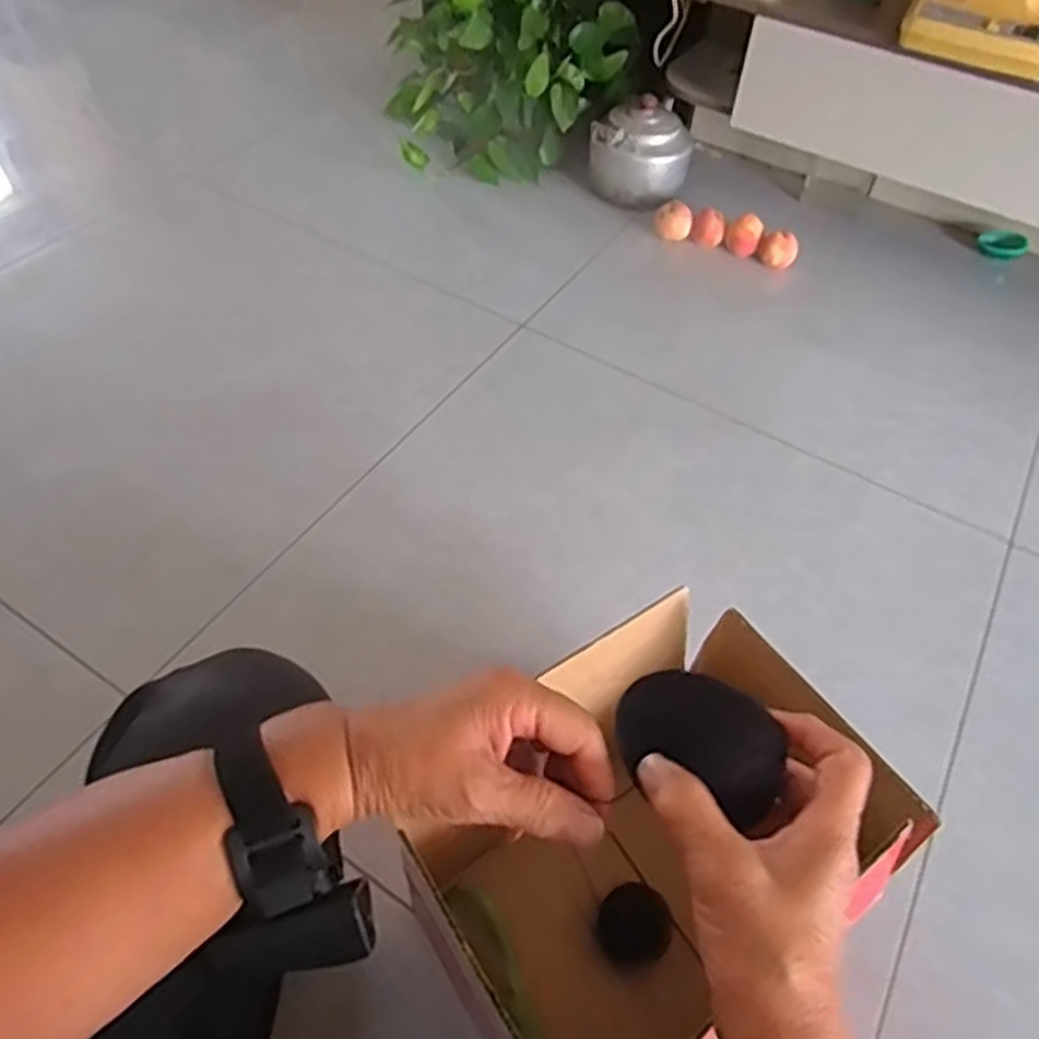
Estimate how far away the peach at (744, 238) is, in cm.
150.0
